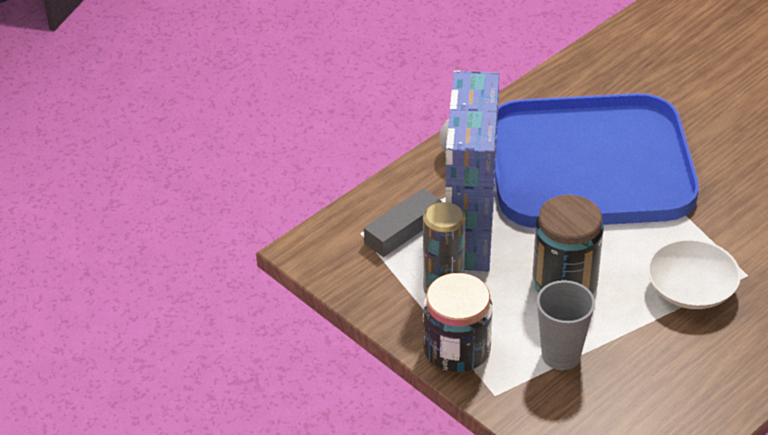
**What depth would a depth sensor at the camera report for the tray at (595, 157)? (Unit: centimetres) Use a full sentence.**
The distance from the camera to the tray at (595, 157) is 237cm.

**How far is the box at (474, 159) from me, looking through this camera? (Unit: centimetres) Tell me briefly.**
The box at (474, 159) appears at a camera distance of 209cm.

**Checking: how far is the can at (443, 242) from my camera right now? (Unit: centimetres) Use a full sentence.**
In camera coordinates, the can at (443, 242) has a depth of 210cm.

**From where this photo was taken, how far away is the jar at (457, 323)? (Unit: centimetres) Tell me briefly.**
The jar at (457, 323) lies at roughly 203cm from the camera.

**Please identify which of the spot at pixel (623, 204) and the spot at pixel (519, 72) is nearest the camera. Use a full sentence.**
Between the spot at pixel (623, 204) and the spot at pixel (519, 72), the one closer to the camera is the spot at pixel (623, 204).

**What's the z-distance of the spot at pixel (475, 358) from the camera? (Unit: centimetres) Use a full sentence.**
Judging by eye, the spot at pixel (475, 358) is 208cm from the camera.

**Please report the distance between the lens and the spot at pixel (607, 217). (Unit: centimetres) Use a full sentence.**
Measured from the camera, the spot at pixel (607, 217) is 227cm away.

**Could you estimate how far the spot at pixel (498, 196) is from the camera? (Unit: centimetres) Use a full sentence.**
Judging by eye, the spot at pixel (498, 196) is 231cm from the camera.

